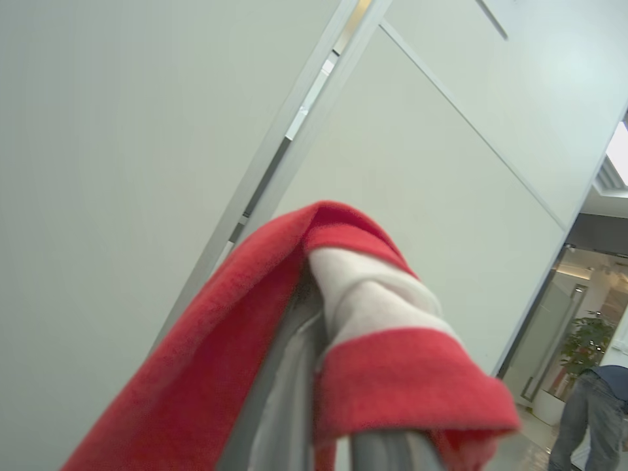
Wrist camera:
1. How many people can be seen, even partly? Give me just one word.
One
2. From the camera, how far is the spot at pixel <214, 231>?
602mm
3. Say the depth of the person at <614, 406>.
1812mm
4. Length of the straight line joining the person at <614, 406> and the spot at pixel <214, 231>?
2558mm
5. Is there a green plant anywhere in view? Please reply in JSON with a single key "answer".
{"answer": "yes"}
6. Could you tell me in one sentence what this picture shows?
A gripper holds up a red and white cloth in front of large pale panels, with a bright indoor space, a leafy plant and part of a person visible at the right.
